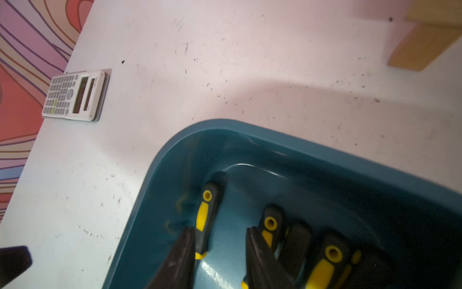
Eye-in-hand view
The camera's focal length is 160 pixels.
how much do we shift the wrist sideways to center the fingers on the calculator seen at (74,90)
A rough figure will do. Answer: 27cm to the left.
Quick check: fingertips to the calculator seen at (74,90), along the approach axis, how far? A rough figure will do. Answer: 23cm.
